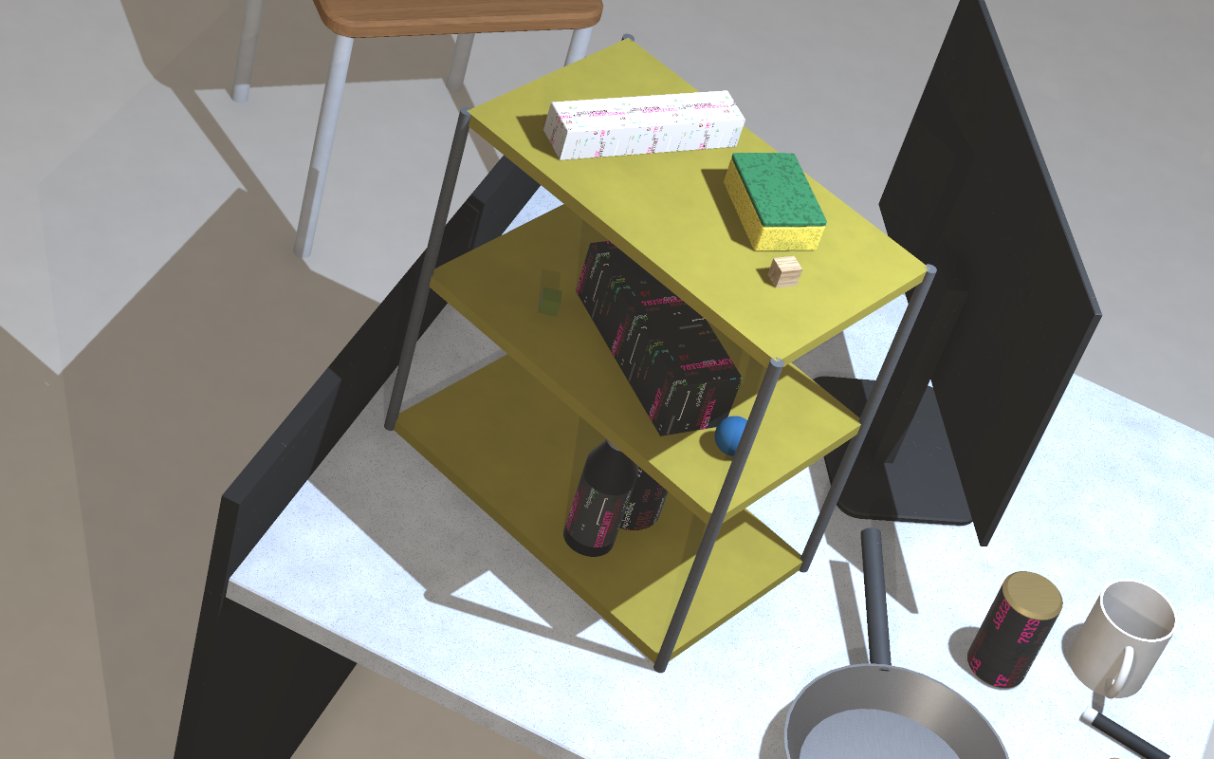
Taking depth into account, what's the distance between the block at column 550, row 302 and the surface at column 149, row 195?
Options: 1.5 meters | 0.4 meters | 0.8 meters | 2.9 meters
1.5 meters
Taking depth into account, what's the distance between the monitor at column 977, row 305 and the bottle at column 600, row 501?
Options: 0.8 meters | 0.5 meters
0.5 meters
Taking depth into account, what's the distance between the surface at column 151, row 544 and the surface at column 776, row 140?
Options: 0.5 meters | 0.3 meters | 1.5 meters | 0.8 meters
1.5 meters
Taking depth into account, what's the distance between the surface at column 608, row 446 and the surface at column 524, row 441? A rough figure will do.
0.2 meters
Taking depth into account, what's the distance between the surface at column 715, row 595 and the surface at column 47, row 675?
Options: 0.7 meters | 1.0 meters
1.0 meters
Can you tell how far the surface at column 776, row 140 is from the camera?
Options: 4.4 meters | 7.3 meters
4.4 meters
